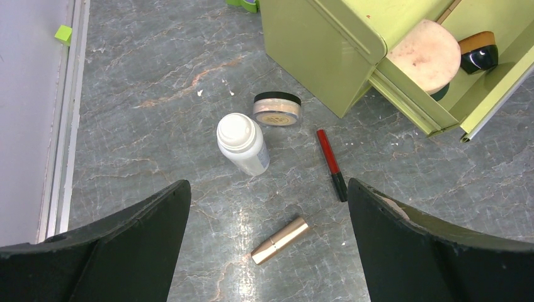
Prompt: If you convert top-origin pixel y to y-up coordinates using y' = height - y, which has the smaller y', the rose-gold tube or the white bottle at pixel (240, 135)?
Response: the rose-gold tube

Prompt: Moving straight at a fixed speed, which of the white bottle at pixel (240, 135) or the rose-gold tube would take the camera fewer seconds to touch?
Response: the white bottle

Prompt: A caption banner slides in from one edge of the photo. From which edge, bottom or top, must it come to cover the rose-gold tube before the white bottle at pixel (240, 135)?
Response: bottom

